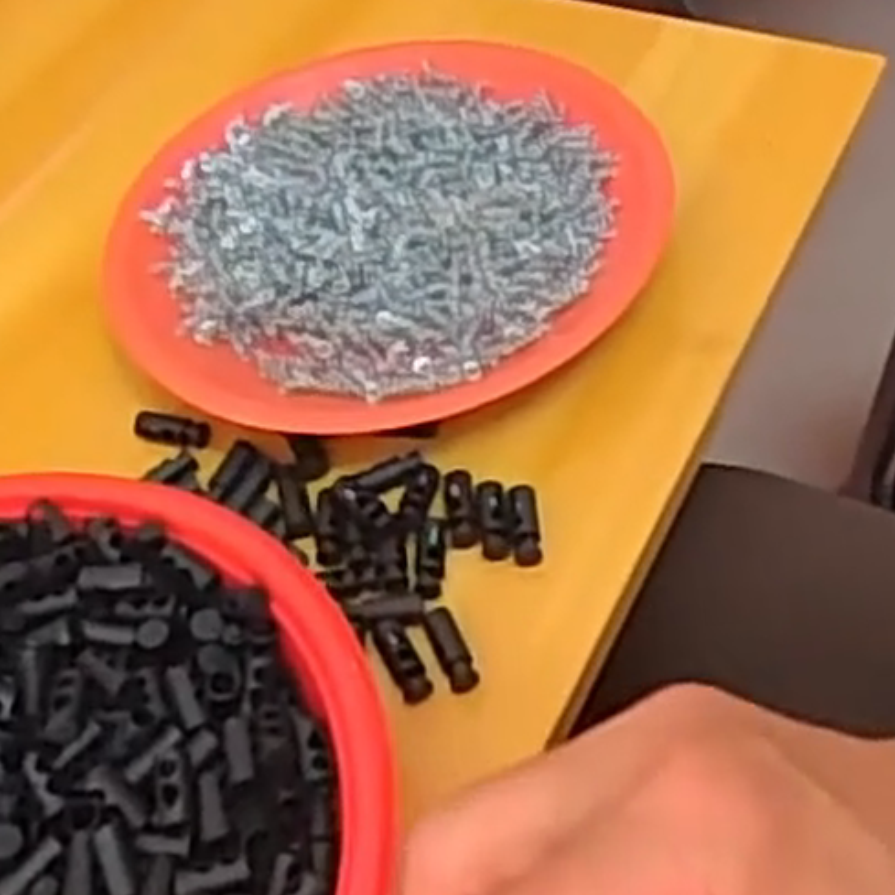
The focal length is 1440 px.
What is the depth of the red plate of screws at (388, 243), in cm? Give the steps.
Edge pixels: (112, 333), (665, 146)
Real span ≈ 21.0 cm
Apparent span = sqrt((665 - 112)^2 + (333 - 146)^2) = 584 px
Distance from the camera = focal length * real span / apparent span = 1440 * 21.0 / 584 = 51.8 cm
